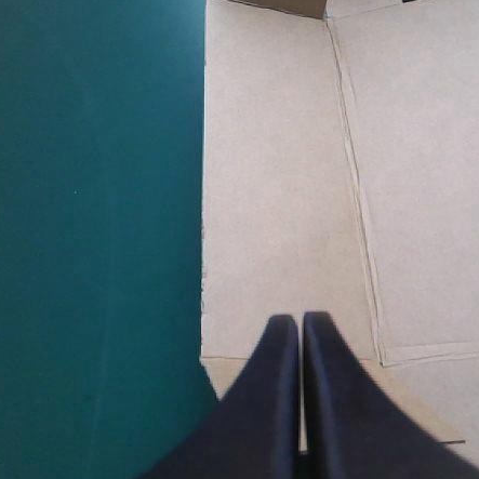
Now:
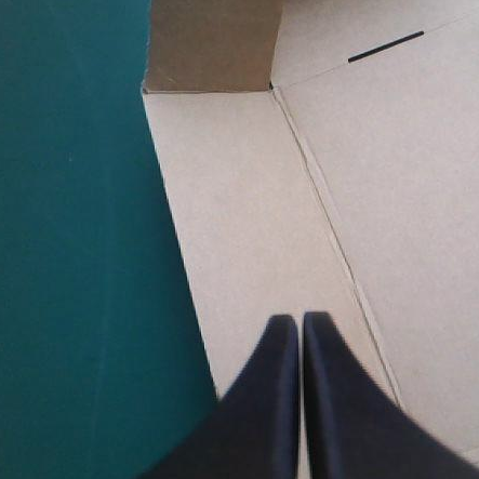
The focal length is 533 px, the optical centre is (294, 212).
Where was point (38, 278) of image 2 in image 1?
[38, 309]
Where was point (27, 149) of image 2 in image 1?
[34, 184]
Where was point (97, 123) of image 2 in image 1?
[104, 154]
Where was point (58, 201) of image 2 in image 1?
[62, 231]
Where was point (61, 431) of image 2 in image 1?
[55, 472]
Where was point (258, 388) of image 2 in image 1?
on the gripper
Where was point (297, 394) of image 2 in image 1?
on the gripper
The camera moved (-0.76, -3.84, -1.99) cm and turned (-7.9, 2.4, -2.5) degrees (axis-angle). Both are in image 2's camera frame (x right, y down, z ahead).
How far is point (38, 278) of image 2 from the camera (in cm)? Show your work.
Same point in image 1: (38, 309)
Lens distortion: small
Corrected for the turn = (38, 309) rotated by (7.9, -2.4, 2.5) degrees = (11, 224)
Parallax in y = 224 - 278 = -54 px
Pixels from centre = 224 - 212 = 12 px
Depth = (focal length * move down - pixels from centre * move ahead) / parallax = (533 * (-3.84) - 12 * (-1.99)) / (-54) = (-2046.72 - (-23.88)) / (-54) = -2022.84 / (-54) = 37.5 cm
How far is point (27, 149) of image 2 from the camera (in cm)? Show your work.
Same point in image 1: (34, 184)
Lens distortion: small
Corrected for the turn = (34, 184) rotated by (7.9, -2.4, 2.5) degrees = (4, 95)
Parallax in y = 95 - 149 = -54 px
Pixels from centre = 95 - 212 = -117 px
Depth = (focal length * move down - pixels from centre * move ahead) / parallax = (533 * (-3.84) - (-117) * (-1.99)) / (-54) = (-2046.72 - 232.83) / (-54) = -2279.55 / (-54) = 42.2 cm
